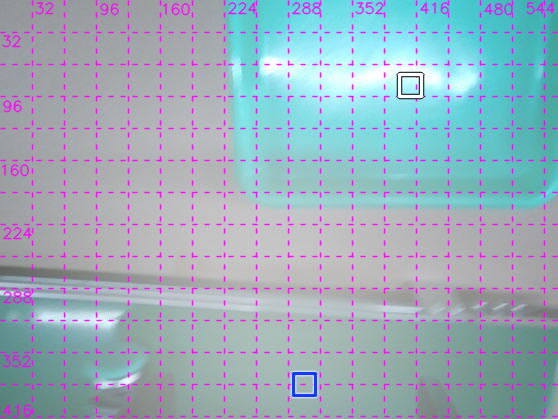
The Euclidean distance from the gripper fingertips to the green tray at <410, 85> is 24.6 centimeters.
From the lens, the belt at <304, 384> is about 31.2 centimeters away.
